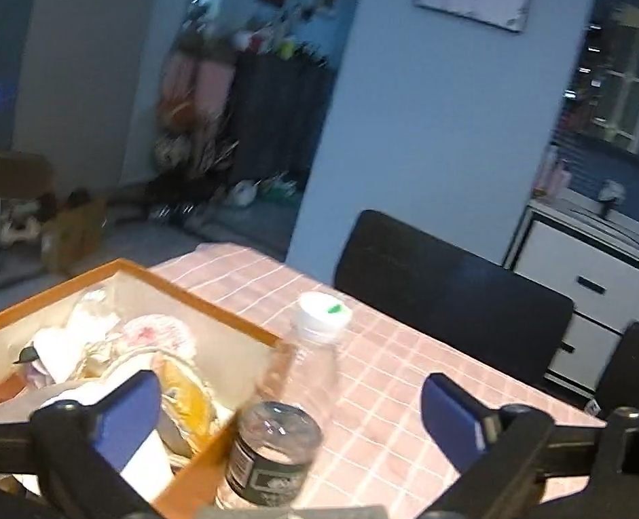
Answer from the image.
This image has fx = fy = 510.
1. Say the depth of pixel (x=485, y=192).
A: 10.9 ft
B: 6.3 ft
B
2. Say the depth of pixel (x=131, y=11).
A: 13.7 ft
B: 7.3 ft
B
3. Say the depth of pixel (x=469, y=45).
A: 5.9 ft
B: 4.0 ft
A
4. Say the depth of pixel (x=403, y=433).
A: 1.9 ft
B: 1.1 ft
A
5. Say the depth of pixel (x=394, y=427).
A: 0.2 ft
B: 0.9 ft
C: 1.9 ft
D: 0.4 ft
C
